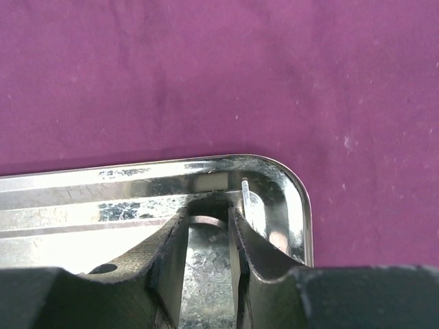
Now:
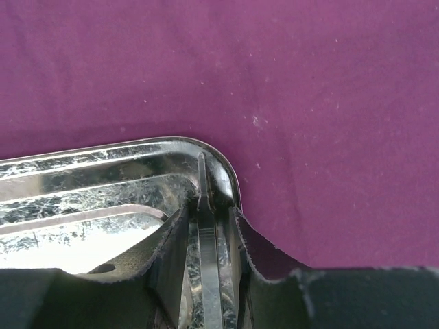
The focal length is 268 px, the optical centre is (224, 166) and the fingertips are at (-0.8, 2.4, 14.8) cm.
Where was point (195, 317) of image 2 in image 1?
out of view
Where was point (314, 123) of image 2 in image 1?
[405, 146]
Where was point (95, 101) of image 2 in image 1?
[187, 114]
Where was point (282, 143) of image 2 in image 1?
[370, 165]
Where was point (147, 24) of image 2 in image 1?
[246, 42]
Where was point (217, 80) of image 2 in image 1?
[313, 100]
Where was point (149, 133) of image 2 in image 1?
[237, 149]
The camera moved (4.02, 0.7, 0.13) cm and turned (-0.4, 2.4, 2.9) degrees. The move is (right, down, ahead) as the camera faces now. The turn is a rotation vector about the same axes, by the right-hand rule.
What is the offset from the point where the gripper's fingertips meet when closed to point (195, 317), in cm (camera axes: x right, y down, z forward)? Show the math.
Same point in image 1: out of view, so can't triangulate
Depth ≈ 15.4 cm
Right of the camera = (x − centre x) × depth ÷ focal length = (195 − 224) × 15.4 ÷ 268 = -1.7 cm
Down from the camera = (y − centre y) × depth ÷ focal length = (317 − 166) × 15.4 ÷ 268 = 8.7 cm
From the fingertips = (right, down, depth) − fingertips = (-1.7, 8.7, 15.4) − (-0.8, 2.4, 14.8) = (-0.9, 6.3, 0.6) cm
If I closed now, would that point be between the fingertips? no
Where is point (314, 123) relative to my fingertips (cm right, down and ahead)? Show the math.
Same point in image 1: (405, 146)
Lens distortion: small
Corrected for the turn = (405, 146) rotated by (0.4, -2.4, -2.9) degrees = (388, 136)
Shift in x = 388 − 314 = 74 px
Pixels from centre = 388 − 224 = 164 px
Depth = (focal length × move right − pixels from centre × move ahead) ÷ shift = (268 × 4.02 − 164 × 0.13) ÷ 74 = (1077.36 − 21.32) ÷ 74 = 1056.04 ÷ 74 = 14.3 cm
Right of the camera = (x − centre x) × depth ÷ focal length = (314 − 224) × 14.3 ÷ 268 = 4.8 cm
Down from the camera = (y − centre y) × depth ÷ focal length = (123 − 166) × 14.3 ÷ 268 = -2.3 cm
From the fingertips = (right, down, depth) − fingertips = (4.8, -2.3, 14.3) − (-0.8, 2.4, 14.8) = (5.6, -4.7, -0.5) cm
If I closed now, would that point be between the fingertips? no
